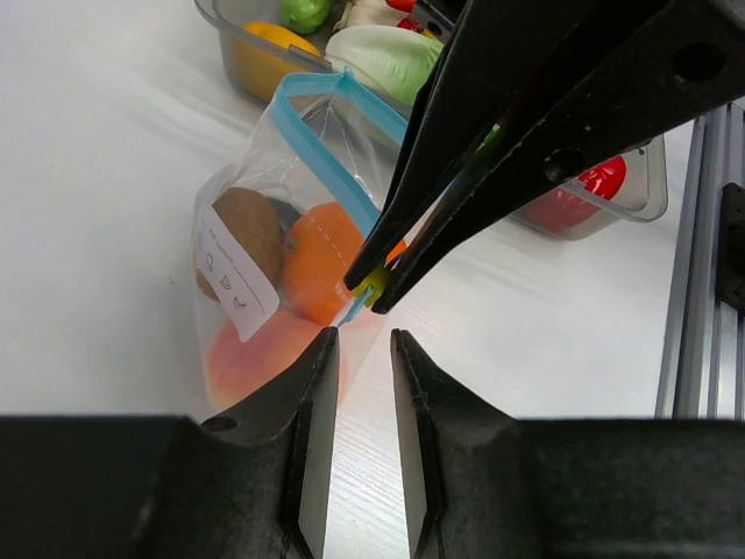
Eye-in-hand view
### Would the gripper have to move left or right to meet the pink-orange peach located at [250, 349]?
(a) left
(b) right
a

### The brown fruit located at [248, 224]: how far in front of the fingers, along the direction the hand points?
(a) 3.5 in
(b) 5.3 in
a

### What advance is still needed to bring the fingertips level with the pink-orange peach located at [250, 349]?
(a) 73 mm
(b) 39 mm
b

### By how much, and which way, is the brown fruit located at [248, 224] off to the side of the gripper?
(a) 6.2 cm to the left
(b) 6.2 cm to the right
a

